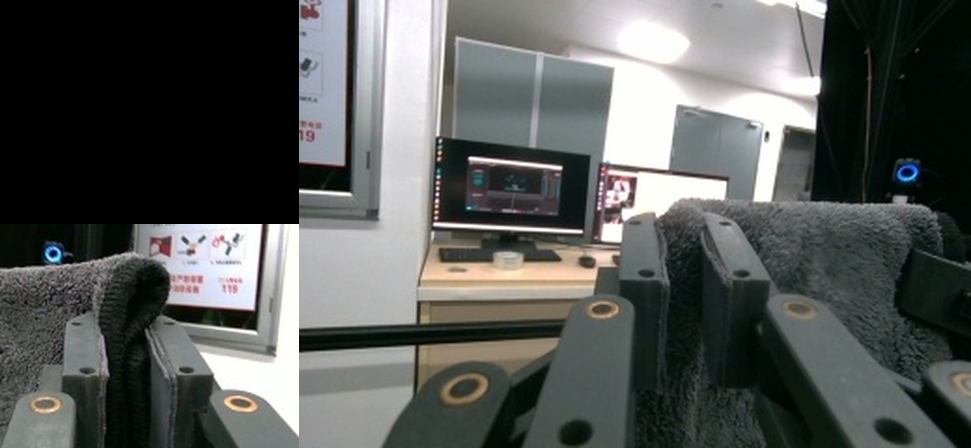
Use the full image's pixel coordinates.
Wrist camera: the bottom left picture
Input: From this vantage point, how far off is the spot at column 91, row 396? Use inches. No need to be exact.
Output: 3
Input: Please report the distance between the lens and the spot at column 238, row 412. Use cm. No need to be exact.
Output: 7
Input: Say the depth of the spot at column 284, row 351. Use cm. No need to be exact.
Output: 127
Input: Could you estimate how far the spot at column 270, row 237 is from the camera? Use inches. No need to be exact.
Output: 49
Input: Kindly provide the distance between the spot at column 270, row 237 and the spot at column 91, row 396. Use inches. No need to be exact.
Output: 50
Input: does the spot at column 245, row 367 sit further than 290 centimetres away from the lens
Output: nope
